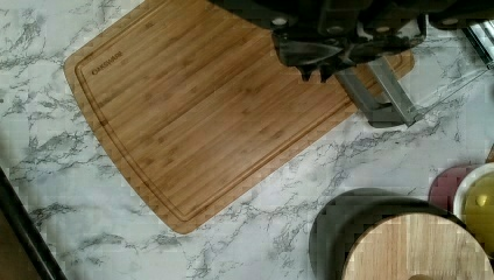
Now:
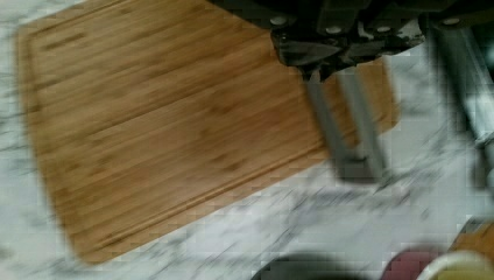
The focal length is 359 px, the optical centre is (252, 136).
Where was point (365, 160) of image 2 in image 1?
[390, 105]
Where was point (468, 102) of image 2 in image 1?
[479, 30]
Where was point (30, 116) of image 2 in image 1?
[101, 129]
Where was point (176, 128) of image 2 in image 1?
[221, 114]
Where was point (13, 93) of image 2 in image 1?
[79, 115]
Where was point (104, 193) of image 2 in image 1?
[176, 178]
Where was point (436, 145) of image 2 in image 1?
[455, 74]
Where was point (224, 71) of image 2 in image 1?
[250, 55]
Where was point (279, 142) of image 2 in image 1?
[310, 106]
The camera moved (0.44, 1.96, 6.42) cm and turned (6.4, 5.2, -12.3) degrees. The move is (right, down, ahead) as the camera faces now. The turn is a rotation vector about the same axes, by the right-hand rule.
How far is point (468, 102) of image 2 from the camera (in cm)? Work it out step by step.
Same point in image 1: (479, 30)
Lens distortion: small
With the camera's turn undone = (479, 30) rotated by (-6.4, -5.2, 12.3) degrees = (444, 120)
Parallax in x = 444 - 468 = -24 px
Pixels from centre = 444 - 252 = 192 px
Depth = (focal length * move right - pixels from centre * move ahead) / parallax = (359 * 0.44 - 192 * 6.42) / (-24) = (157.96 - 1232.64) / (-24) = -1074.68 / (-24) = 44.8 cm
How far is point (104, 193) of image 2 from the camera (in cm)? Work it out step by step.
Same point in image 1: (176, 178)
Lens distortion: small
With the camera's turn undone = (176, 178) rotated by (-6.4, -5.2, 12.3) degrees = (128, 199)
Parallax in x = 128 - 104 = 24 px
Pixels from centre = 128 - 252 = -124 px
Depth = (focal length * move right - pixels from centre * move ahead) / parallax = (359 * 0.44 - (-124) * 6.42) / 24 = (157.96 - (-796.08)) / 24 = 954.04 / 24 = 39.8 cm
